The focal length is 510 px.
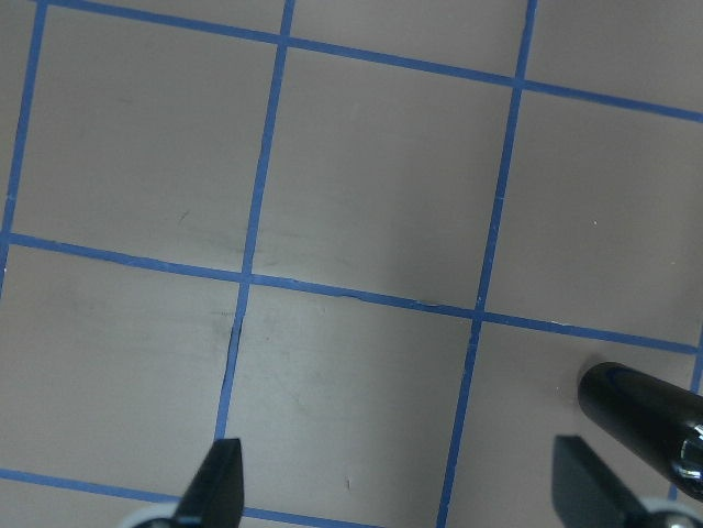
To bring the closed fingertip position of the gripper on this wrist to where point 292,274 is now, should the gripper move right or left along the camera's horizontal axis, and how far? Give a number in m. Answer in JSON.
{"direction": "left", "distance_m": 0.077}

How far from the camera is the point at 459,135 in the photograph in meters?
0.518

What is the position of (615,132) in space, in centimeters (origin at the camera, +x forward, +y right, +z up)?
(52.3, 26.7, 13.4)

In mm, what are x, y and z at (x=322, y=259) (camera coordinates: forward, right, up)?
(518, -35, 4)

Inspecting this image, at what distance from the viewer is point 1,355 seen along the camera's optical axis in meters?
0.511

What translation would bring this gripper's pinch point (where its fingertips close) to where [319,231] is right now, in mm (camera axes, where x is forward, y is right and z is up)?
(356, -50, 90)

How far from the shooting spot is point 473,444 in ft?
1.740

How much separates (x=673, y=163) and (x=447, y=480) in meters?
0.405

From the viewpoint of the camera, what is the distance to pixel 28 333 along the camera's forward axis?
51.1 centimetres

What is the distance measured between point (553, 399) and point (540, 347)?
0.188 ft

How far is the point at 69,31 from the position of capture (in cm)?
50.0

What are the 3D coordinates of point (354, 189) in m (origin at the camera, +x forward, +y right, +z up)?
(0.516, -0.002, 0.074)

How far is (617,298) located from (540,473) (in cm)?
20.0

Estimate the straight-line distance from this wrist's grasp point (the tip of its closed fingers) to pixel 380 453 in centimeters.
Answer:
39.3

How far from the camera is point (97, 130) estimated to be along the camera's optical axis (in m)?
0.505

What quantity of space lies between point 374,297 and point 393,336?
0.147 feet

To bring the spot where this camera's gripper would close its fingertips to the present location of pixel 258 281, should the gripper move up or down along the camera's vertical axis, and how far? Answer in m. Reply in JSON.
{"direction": "up", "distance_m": 0.040}

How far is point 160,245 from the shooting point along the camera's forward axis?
0.512 metres

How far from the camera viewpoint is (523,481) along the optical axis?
0.534 metres

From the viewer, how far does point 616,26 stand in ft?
1.701

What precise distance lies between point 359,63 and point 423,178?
0.434 ft

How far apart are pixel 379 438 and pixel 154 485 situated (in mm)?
236
